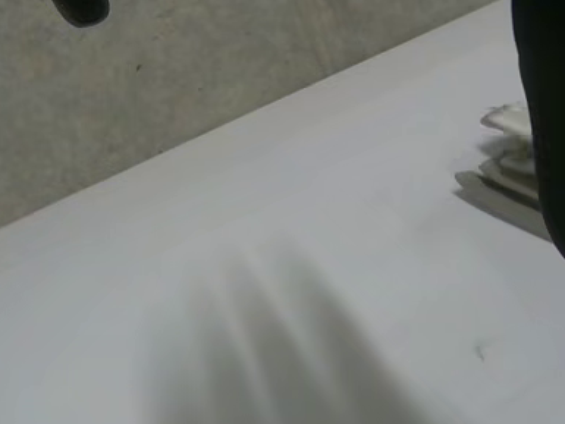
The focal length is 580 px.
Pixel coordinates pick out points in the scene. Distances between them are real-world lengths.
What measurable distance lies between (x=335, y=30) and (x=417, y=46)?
0.103 meters

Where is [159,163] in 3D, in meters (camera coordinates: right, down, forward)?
(-0.136, -0.055, 0.646)

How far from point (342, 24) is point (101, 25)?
27.9 cm

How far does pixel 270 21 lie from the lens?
2.175 ft

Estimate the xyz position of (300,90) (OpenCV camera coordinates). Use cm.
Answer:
(2.2, -15.0, 69.8)

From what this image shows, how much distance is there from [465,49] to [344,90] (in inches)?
5.58

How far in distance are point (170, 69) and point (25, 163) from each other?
0.188 meters

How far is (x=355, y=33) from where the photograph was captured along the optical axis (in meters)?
0.696

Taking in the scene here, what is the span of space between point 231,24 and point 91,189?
245mm

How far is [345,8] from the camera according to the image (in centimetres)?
68.2

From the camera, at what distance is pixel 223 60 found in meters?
0.663

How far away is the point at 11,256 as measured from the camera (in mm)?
570

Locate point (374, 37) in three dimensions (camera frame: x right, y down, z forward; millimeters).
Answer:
(116, -220, 704)

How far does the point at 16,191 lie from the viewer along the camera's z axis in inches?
25.51

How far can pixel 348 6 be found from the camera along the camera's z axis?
0.683 metres

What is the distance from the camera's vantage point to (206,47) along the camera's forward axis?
0.653 metres

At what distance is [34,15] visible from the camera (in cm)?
59.5

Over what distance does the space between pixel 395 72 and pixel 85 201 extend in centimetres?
36.5
